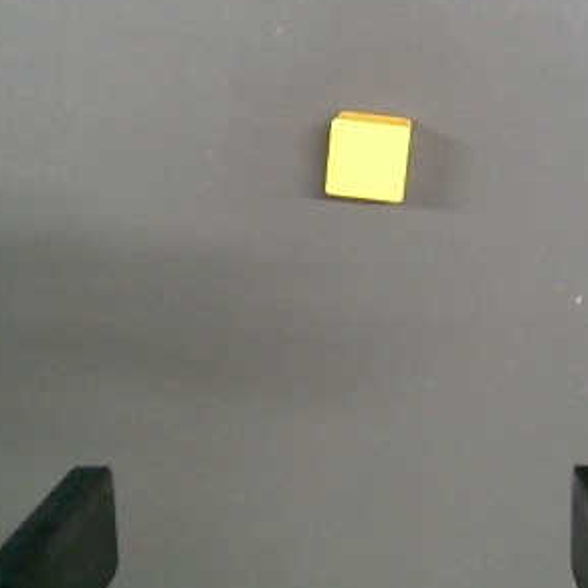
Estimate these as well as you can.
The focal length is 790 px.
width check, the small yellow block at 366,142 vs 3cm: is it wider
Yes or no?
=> Yes
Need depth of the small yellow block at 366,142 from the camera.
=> 50.1cm
